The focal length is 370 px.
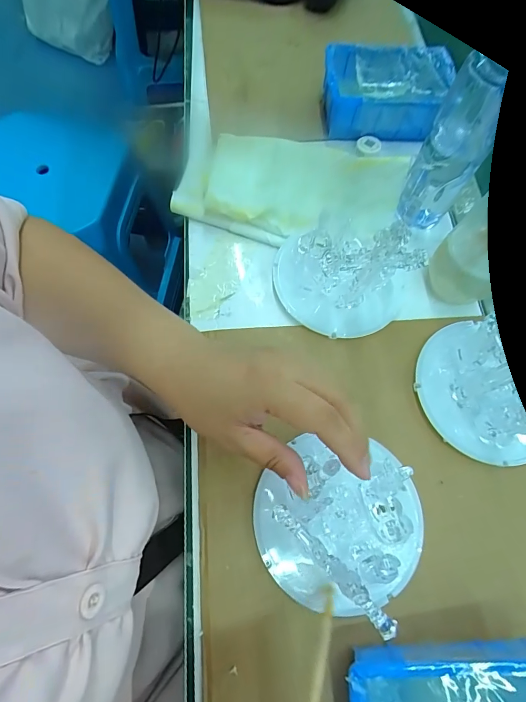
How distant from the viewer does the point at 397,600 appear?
27.8 centimetres

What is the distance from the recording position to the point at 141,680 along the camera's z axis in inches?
11.65

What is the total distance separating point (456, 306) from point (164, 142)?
3.175 feet

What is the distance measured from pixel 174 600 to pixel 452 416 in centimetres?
28.7

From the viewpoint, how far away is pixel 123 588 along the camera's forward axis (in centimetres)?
21.3

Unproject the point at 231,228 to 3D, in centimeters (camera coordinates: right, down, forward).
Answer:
(-3.3, -12.8, 39.1)

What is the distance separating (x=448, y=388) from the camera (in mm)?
333

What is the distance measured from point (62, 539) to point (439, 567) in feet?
0.889

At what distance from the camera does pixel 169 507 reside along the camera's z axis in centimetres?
34.1

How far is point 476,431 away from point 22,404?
33.3 centimetres

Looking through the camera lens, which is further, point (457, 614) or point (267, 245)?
point (267, 245)

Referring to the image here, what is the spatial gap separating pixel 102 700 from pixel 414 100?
57.0cm

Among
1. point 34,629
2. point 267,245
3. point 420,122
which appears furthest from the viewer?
point 420,122

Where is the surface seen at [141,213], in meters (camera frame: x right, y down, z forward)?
(-0.370, -0.418, 1.139)

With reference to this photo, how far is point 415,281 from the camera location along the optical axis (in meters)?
0.380

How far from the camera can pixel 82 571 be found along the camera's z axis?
19.1cm

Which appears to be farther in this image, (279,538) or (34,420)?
(279,538)

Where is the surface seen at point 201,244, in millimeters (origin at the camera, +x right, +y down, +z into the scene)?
(-64, -111, 390)

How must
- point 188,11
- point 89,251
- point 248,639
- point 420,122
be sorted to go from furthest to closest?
point 188,11 > point 420,122 > point 89,251 > point 248,639

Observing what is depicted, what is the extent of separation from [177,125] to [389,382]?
3.402ft

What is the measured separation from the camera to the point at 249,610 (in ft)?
0.902

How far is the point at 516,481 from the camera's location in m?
0.310

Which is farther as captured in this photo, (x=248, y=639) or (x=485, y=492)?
(x=485, y=492)
